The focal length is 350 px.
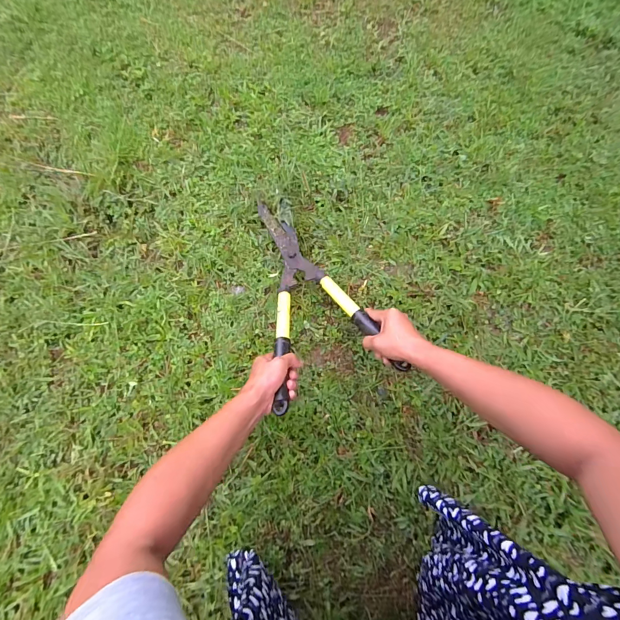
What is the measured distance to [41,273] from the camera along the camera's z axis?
78.6 centimetres

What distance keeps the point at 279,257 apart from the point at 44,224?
1.905 feet

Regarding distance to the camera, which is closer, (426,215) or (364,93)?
(426,215)

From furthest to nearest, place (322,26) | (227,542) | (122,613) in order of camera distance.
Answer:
(322,26) > (227,542) > (122,613)

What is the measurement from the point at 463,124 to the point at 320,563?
1110mm

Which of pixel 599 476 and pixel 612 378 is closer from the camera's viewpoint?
pixel 599 476

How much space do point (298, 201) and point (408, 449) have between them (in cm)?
59.9

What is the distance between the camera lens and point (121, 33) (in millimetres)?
1062

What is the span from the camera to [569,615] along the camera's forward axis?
25.5 cm

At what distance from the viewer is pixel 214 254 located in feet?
2.577

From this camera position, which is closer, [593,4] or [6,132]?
[6,132]

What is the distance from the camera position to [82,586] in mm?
308

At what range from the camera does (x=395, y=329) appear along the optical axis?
0.532 m

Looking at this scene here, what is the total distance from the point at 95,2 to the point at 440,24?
113.6 centimetres

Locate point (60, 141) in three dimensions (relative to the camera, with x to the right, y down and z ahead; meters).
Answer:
(-0.667, -0.451, 0.929)

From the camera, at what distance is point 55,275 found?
78.4 centimetres

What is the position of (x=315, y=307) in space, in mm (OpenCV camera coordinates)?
(12, -6, 728)

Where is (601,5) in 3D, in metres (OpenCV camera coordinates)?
(0.997, -1.040, 1.186)

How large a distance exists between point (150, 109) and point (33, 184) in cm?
36.1

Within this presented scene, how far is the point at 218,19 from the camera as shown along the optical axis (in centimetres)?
112.8

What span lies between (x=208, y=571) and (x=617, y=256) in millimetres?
1055

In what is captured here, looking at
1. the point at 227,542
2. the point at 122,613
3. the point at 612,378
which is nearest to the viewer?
the point at 122,613

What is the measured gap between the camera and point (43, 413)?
2.203 ft
